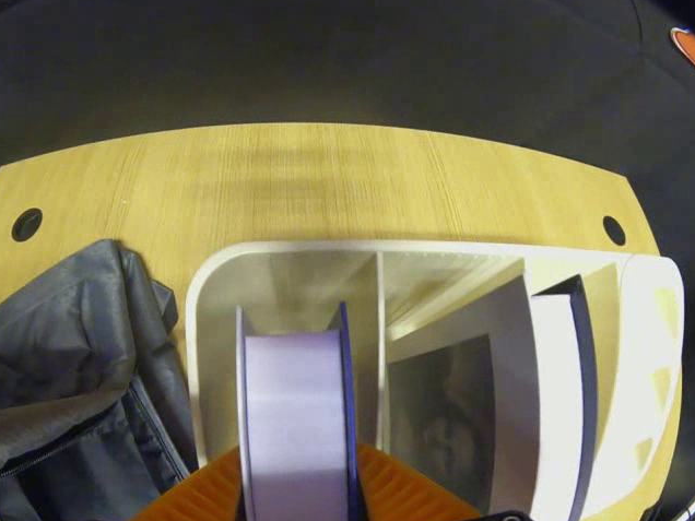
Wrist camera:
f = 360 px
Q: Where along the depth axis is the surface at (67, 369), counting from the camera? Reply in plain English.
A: 23.3 cm from the camera.
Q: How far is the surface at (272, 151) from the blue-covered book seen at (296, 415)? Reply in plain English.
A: Roughly 40.7 cm in a straight line.
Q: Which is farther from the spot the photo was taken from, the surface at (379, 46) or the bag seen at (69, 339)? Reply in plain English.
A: The surface at (379, 46) is further away.
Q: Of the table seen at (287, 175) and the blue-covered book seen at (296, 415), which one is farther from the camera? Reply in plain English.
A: That would be the table.
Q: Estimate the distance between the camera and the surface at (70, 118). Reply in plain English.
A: I'd say 31.6 cm.
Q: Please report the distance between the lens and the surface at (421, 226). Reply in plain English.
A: Somewhere near 41.1 cm.
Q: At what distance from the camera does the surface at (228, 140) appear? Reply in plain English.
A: Depth: 43.6 cm.
